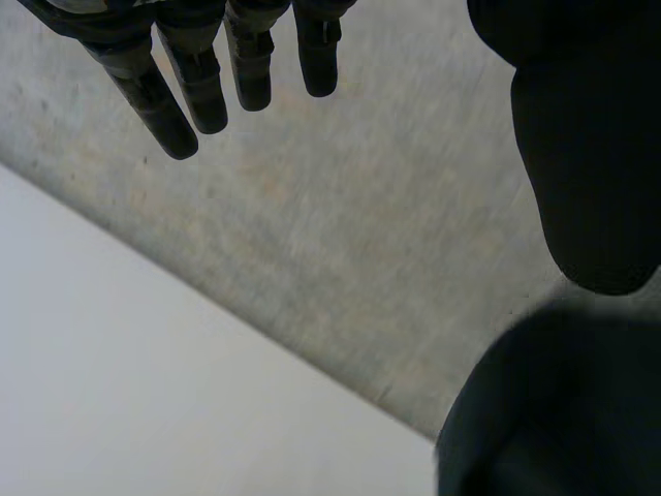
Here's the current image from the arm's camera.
Question: which of the surface at (322, 414) and the surface at (401, 57) does the camera see from farther away
Answer in JSON.
Answer: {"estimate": "surface at (322, 414)"}

Question: What depth does the camera see the surface at (465, 210) at in centimetres? Answer in JSON.
Answer: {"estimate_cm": 49}

Question: the depth at the surface at (478, 94) in centimetres? Answer in JSON.
Answer: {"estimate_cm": 46}

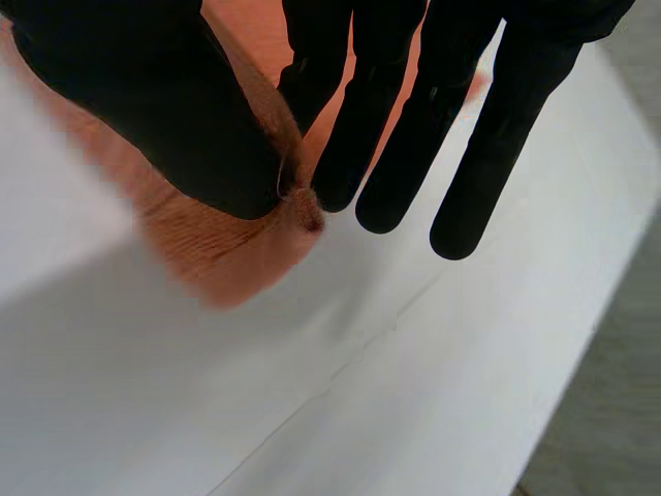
Question: which of the surface at (238, 384) and the surface at (530, 221) does the camera see from farther away
Answer in JSON.
Answer: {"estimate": "surface at (530, 221)"}

Question: What depth does the camera see the surface at (109, 351) at in centimetres? Answer in JSON.
Answer: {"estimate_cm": 16}

Question: the depth at the surface at (294, 308) in centimetres? Answer in JSON.
Answer: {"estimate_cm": 20}

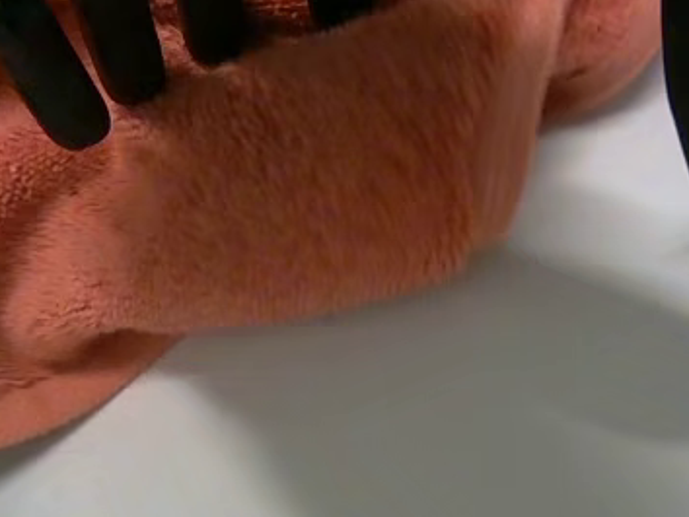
Question: which of the surface at (536, 222) and the surface at (203, 133) does the camera see from farther away
Answer in JSON.
Answer: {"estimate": "surface at (536, 222)"}

Question: What depth does the camera see the surface at (86, 286) at in centimetres? Answer in JSON.
Answer: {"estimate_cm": 18}

Question: the depth at the surface at (78, 397) in centimetres? Answer in JSON.
Answer: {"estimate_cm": 20}

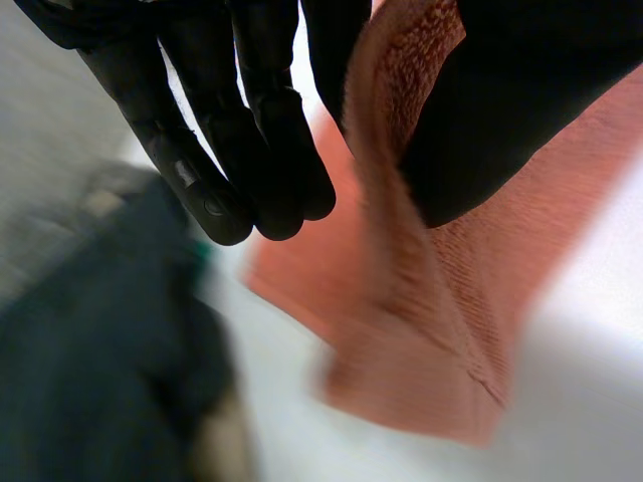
Question: which of the surface at (25, 151) and the surface at (151, 216) does the camera see from farther away
Answer in JSON.
Answer: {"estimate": "surface at (25, 151)"}

Question: What depth does the camera see the surface at (101, 395) at in centimetres? Answer in JSON.
Answer: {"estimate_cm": 25}

Question: the depth at the surface at (27, 289) in centimetres? Answer in JSON.
Answer: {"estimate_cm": 34}

